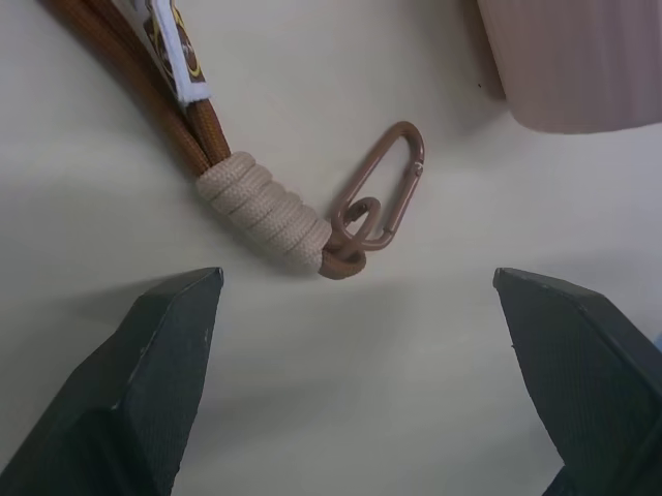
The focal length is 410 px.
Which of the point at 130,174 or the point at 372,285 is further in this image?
the point at 372,285

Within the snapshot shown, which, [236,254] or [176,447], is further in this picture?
[236,254]

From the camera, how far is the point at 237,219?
0.097m

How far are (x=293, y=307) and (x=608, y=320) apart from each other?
78 millimetres

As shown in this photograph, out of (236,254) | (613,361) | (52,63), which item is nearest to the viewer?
(613,361)

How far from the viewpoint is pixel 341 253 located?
11.5 centimetres

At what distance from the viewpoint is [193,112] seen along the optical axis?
90mm

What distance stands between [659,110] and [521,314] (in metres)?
0.062

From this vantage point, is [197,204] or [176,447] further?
[197,204]

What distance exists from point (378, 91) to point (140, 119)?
6.6 centimetres

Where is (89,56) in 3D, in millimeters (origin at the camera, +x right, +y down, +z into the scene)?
(-53, -42, 88)

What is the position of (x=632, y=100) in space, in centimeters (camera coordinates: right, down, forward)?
(7.4, -3.7, 9.9)

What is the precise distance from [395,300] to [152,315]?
85mm

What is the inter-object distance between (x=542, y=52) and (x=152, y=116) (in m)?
0.101

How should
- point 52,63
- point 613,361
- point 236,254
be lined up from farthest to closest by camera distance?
point 236,254, point 52,63, point 613,361

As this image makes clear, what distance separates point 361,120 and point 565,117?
56mm

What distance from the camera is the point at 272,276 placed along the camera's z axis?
0.380 feet

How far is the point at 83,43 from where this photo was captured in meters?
0.087

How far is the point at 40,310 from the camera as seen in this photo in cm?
9.4

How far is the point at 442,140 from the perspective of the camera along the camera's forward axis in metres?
0.132

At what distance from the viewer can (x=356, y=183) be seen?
119mm

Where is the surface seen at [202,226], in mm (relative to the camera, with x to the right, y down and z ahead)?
(-33, -6, 104)

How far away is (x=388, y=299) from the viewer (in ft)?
0.441
